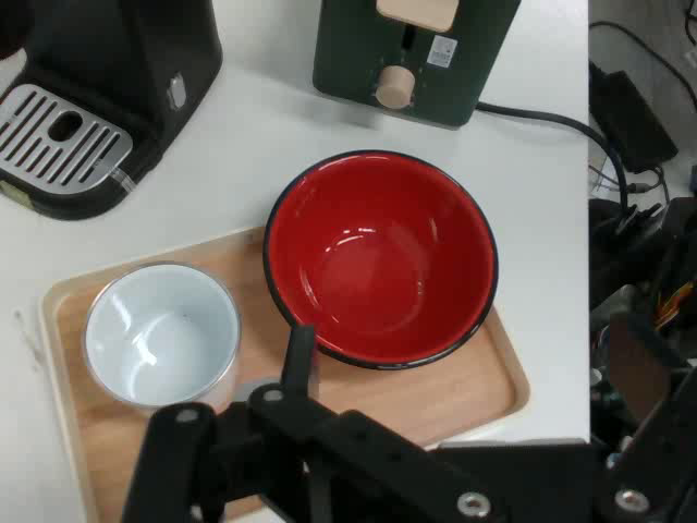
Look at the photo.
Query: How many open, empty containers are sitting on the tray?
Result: Two containers
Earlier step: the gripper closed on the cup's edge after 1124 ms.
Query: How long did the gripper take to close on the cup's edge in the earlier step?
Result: 1124 ms
Query: What's the range from the camera to the black coffee machine at [98, 76]? I need it in mm.
Result: 476 mm
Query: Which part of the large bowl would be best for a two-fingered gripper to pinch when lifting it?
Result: Rim
Query: From the camera, how far is the wooden tray at [478, 381]? I need it in mm.
Result: 479 mm
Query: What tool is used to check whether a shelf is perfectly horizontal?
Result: A spirit level
Query: How much distance lies between the black coffee machine at [98, 76] and the empty red bowl at [379, 259], point to point? I need it in mm.
Result: 241 mm
Query: please estimate depth for the spot at [40, 203]
I need it in mm.
Result: 474 mm
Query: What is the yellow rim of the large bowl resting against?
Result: The rim is black, not yellow
